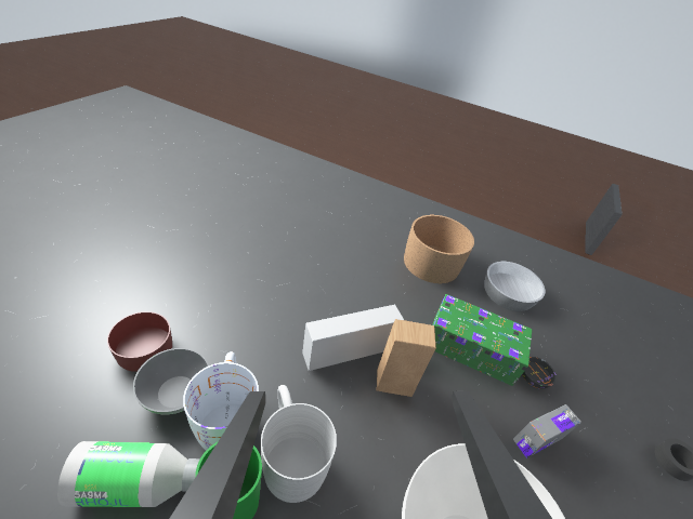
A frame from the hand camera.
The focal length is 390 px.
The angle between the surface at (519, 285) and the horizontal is 2°.
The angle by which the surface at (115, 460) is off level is 5°.
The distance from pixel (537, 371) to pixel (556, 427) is 12.8 cm.
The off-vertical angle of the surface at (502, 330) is 90°.
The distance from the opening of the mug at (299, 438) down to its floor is 7.7 cm.
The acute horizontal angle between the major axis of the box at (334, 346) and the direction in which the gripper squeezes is 22°.
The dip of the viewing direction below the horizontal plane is 41°.
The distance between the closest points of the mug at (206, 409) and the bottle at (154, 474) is 1.2 cm.
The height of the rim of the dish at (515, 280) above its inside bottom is 2.4 cm.
